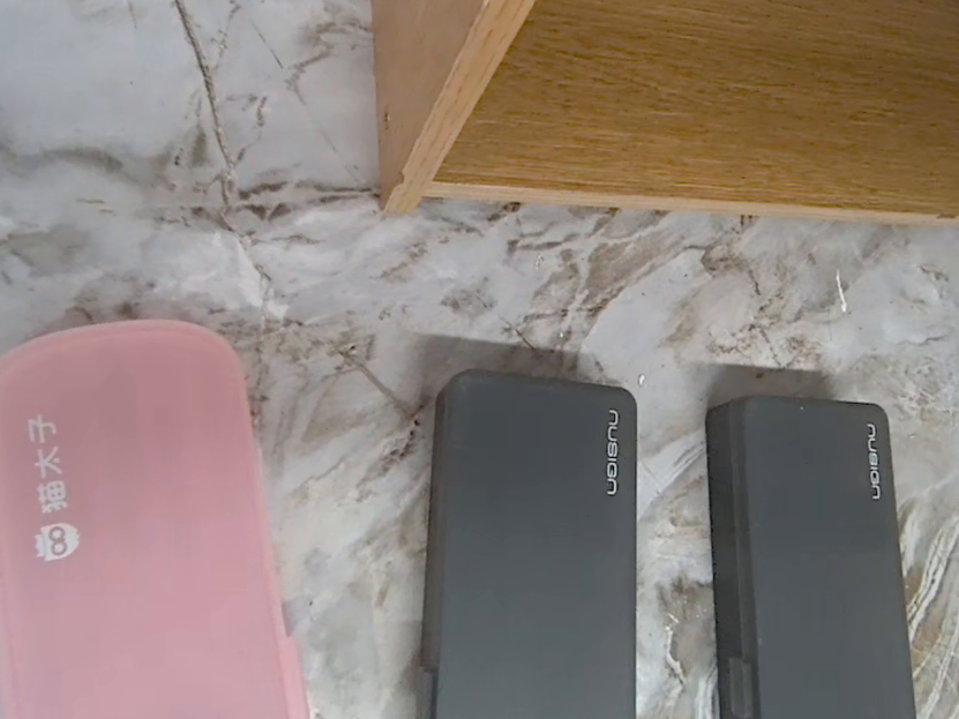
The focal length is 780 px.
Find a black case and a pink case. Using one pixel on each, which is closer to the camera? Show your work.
Black case: pixel (809, 584), depth ≈ 27.9 cm
Pink case: pixel (148, 657), depth ≈ 21.6 cm
Comparison: 21.6 < 27.9
Closer to the camera: pink case
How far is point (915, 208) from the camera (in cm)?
33.6
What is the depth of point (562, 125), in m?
0.287
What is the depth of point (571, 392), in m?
0.263
